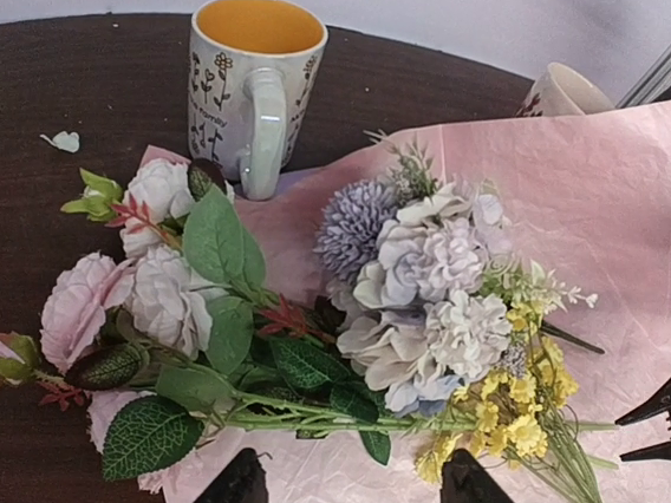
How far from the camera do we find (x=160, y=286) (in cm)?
18.7

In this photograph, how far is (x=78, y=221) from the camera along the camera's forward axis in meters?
0.25

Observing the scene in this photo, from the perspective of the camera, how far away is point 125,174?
276 mm

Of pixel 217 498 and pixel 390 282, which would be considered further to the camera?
pixel 390 282

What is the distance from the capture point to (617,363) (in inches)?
12.25

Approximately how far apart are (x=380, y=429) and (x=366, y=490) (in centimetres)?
4.1

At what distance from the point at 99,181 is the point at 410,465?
264 millimetres

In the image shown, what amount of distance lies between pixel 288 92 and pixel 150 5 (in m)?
0.36

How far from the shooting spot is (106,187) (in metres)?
0.22

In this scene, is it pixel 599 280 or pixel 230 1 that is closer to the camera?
pixel 230 1

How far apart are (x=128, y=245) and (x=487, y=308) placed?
0.659 ft

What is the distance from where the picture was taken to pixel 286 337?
21.4 centimetres

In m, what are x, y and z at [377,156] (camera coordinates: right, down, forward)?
(0.032, -0.074, 0.301)

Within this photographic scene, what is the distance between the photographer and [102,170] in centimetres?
27.2

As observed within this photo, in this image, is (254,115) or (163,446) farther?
(254,115)

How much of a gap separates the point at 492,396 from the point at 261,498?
0.631ft

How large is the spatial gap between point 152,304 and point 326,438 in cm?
12.7

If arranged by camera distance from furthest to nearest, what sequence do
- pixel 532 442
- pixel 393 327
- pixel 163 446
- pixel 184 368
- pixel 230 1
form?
pixel 230 1
pixel 532 442
pixel 393 327
pixel 184 368
pixel 163 446

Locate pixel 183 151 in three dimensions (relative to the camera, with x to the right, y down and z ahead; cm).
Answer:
(-12.4, -8.1, 30.2)

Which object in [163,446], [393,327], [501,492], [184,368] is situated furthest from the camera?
[393,327]

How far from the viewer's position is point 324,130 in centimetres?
35.8

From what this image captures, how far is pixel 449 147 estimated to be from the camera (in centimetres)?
33.7

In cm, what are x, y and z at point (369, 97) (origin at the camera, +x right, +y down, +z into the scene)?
(3.5, -16.6, 40.5)
